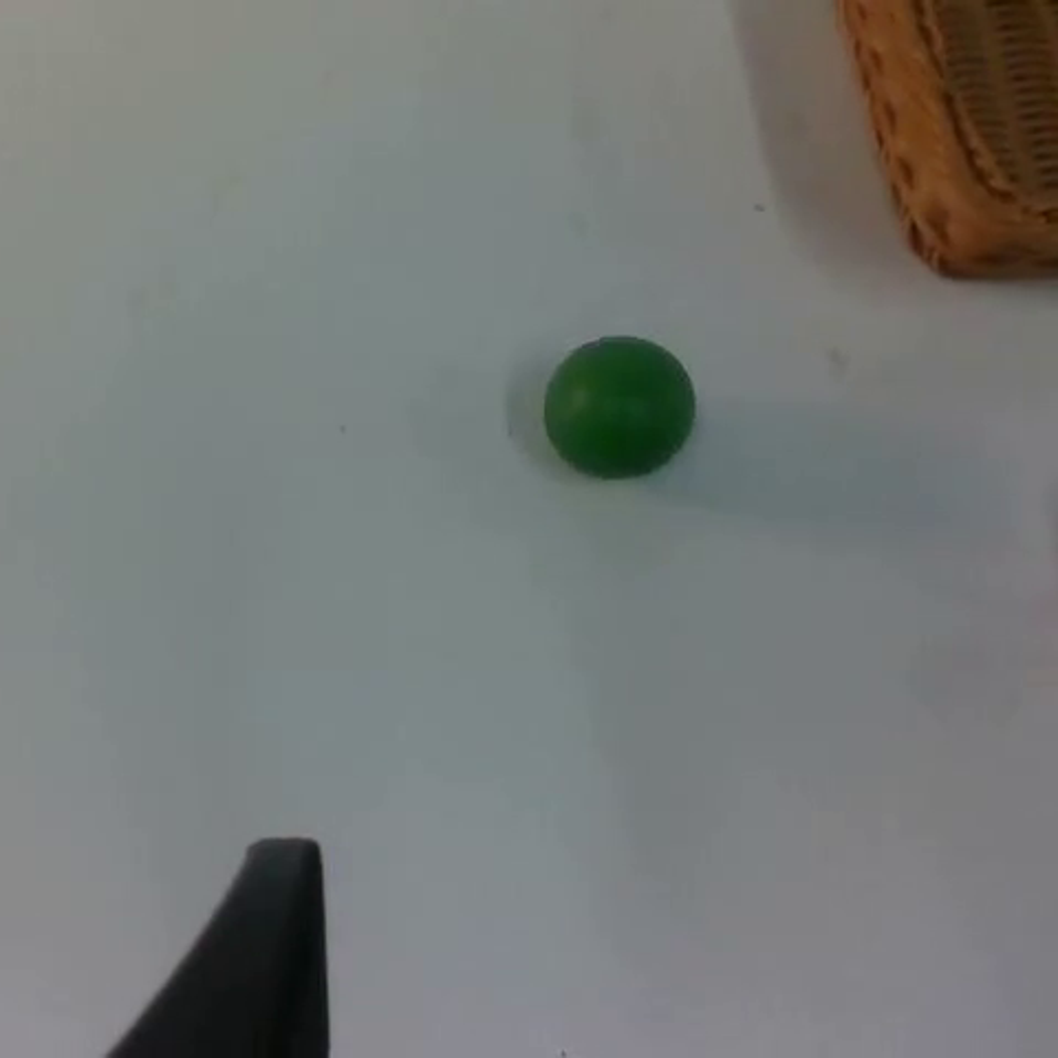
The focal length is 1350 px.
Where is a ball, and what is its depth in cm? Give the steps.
Location: (618, 406)
Edges: (543, 407), (695, 407)
Size in the image = 695 - 543 = 152 px
Real size ≈ 4.4 cm
Depth = focal length * real size / size in the image = 1350 * 4.4 / 152 = 39.1 cm
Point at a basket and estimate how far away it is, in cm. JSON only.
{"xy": [968, 133], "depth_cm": 42.2}
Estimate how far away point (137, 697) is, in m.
0.382
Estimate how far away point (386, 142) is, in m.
0.459
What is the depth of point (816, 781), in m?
0.402
